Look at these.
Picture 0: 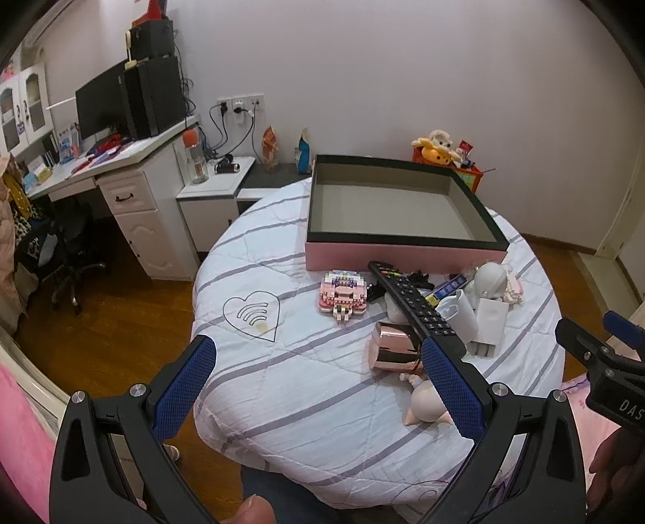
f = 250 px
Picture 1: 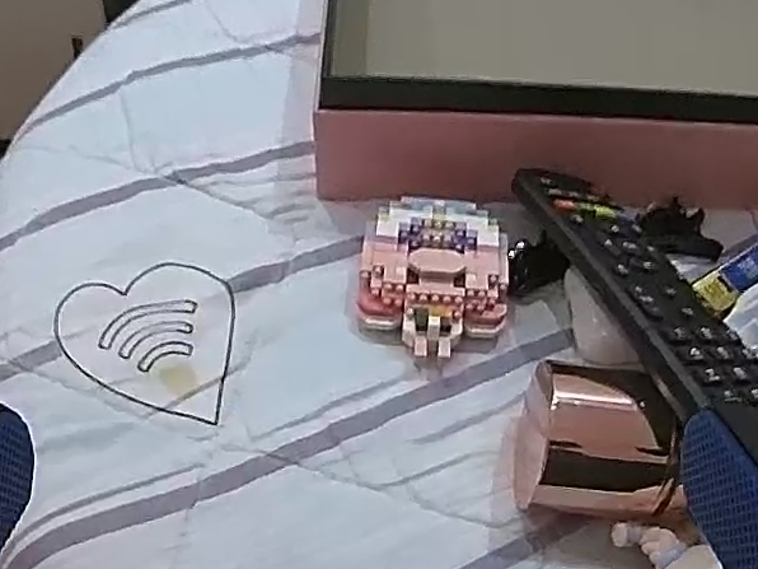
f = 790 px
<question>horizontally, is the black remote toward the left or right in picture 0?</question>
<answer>right</answer>
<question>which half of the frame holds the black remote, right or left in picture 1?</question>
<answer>right</answer>
